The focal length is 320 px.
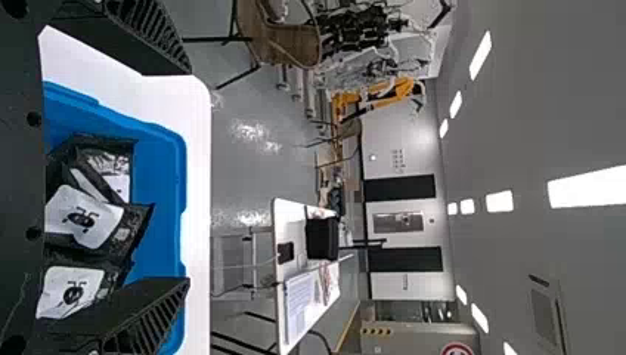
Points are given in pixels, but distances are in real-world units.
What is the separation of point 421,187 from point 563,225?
16.369 ft

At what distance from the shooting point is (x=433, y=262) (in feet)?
26.272

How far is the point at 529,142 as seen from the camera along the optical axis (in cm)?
360.9

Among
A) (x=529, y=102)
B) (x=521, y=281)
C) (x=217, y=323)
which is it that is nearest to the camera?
(x=217, y=323)

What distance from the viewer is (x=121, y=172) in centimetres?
43.0

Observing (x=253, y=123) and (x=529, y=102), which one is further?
(x=529, y=102)

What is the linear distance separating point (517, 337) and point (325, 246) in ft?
14.784

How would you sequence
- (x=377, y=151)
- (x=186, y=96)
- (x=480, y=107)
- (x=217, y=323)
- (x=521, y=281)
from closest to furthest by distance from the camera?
(x=186, y=96) → (x=217, y=323) → (x=521, y=281) → (x=480, y=107) → (x=377, y=151)

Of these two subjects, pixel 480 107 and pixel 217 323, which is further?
pixel 480 107

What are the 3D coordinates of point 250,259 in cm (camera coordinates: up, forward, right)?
(-62.6, 239.0, -47.4)

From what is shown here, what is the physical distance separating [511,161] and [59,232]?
187.97 inches

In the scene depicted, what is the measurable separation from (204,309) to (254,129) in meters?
2.350

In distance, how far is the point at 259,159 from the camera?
9.498 ft

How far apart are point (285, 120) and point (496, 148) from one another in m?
3.142

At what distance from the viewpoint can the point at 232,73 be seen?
8.437ft

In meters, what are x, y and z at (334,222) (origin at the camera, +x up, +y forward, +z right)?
(-0.233, 1.597, 0.103)

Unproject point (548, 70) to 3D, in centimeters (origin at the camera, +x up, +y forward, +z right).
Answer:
(102.3, 306.4, 227.1)

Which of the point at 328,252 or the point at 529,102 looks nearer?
the point at 328,252

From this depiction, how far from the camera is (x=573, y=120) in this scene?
107.87 inches

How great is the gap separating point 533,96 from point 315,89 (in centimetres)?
287.9

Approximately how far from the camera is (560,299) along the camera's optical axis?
10.563 feet

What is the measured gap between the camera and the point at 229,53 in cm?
257.3

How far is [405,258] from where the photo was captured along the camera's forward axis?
812.2 cm
